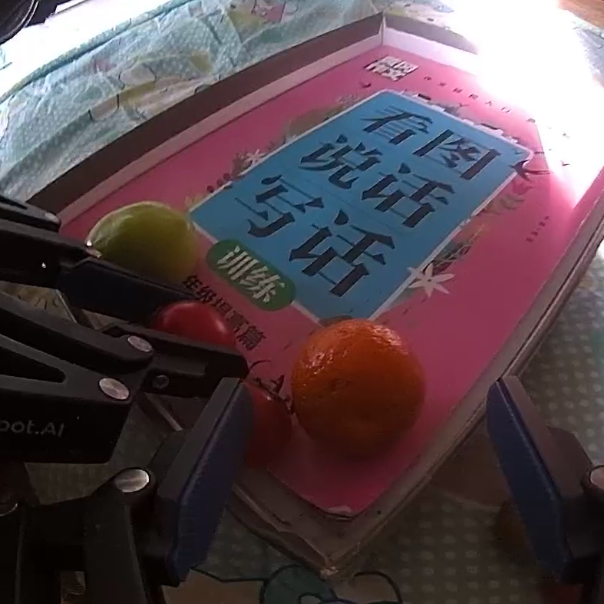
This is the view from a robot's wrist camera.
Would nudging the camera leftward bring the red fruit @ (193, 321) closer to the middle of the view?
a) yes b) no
a
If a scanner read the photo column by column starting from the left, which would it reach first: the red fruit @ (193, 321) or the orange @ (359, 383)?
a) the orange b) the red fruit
b
